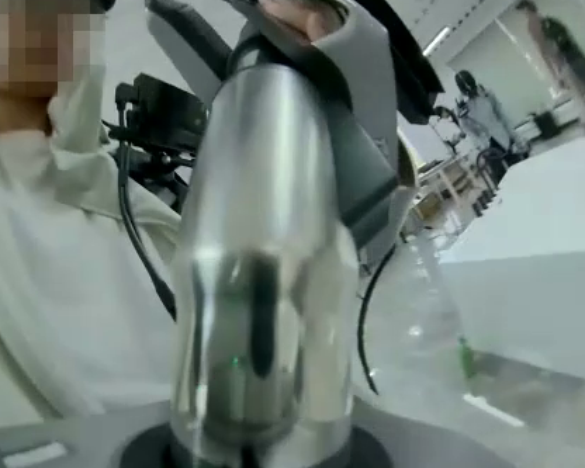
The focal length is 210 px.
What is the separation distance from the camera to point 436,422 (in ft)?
2.071

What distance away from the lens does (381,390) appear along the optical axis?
1020 mm

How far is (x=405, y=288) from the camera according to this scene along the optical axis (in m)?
2.042

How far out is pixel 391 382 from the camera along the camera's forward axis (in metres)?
1.031

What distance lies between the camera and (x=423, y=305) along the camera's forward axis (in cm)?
159.5

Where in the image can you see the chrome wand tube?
(260,288)

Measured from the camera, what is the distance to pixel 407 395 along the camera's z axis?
88.0cm

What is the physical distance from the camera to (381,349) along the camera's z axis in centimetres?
140.8

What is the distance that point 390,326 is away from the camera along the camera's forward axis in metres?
1.618
